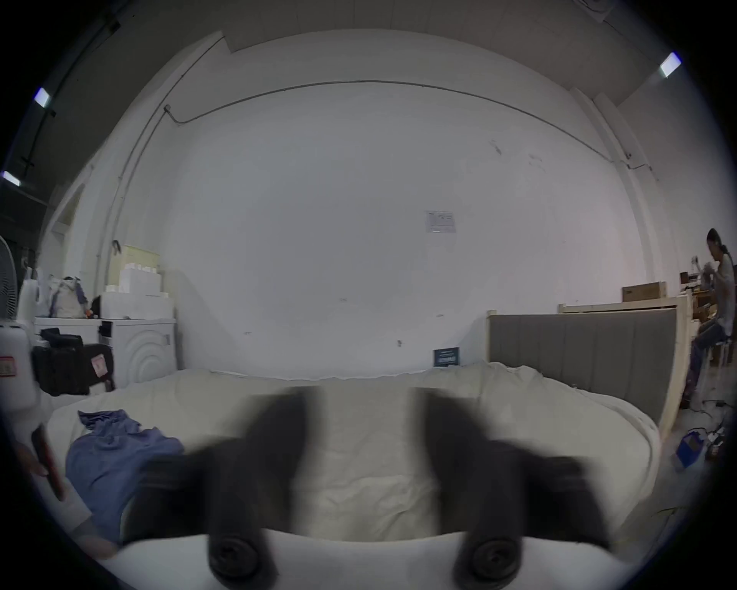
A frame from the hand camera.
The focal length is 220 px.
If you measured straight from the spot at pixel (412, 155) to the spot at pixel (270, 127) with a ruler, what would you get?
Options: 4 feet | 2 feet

4 feet

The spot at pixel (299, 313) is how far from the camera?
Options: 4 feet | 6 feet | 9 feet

4 feet

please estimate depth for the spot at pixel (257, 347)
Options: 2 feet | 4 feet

4 feet

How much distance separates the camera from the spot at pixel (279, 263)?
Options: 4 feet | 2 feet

4 feet

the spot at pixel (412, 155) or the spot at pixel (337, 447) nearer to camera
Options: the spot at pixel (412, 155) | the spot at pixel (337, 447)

the spot at pixel (337, 447)

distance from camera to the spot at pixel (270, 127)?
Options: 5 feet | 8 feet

5 feet

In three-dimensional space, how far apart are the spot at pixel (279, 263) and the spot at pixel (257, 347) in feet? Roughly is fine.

2 feet

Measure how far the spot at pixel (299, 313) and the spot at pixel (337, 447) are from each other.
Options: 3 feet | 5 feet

3 feet

